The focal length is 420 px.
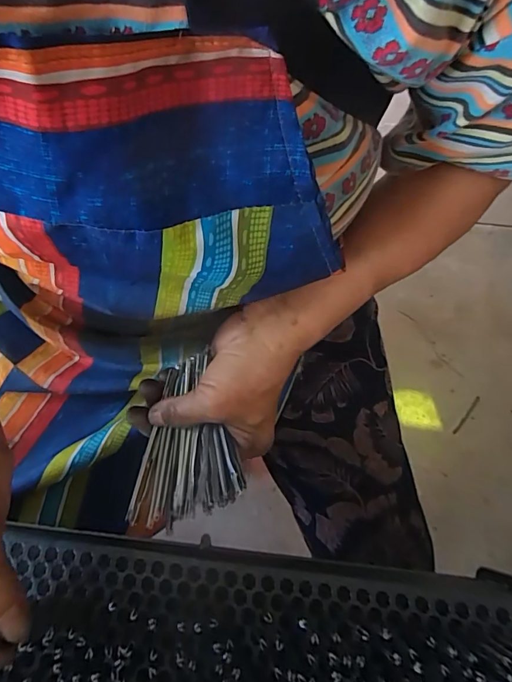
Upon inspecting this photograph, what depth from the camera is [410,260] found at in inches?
12.14

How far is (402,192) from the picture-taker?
30.7cm

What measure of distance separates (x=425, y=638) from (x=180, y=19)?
1.059ft

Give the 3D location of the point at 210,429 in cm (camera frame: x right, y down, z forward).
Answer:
(-3.3, 5.7, 29.9)

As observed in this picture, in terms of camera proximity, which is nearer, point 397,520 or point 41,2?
point 41,2

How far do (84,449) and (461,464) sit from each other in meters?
0.861

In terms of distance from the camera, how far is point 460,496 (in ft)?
3.200

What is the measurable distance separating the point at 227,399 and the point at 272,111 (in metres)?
0.178

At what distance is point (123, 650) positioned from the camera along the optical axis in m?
0.249

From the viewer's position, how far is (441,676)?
0.263 m

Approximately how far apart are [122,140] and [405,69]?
127 millimetres

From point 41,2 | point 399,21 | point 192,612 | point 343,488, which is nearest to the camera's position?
point 41,2

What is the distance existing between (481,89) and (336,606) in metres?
0.306

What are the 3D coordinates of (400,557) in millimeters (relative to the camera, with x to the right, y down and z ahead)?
(122, 184, 429)

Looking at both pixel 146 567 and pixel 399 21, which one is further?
pixel 146 567

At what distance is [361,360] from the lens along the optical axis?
0.430 m

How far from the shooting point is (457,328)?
1086 mm

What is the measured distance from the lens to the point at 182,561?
302 millimetres

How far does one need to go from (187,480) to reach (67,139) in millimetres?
239

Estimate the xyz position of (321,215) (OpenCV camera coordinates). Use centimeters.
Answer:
(2.9, -5.9, 19.2)

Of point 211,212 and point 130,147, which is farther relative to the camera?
point 211,212

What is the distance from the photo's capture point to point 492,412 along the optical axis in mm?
1038

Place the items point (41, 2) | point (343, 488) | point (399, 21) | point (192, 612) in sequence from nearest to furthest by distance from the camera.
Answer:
point (41, 2)
point (399, 21)
point (192, 612)
point (343, 488)
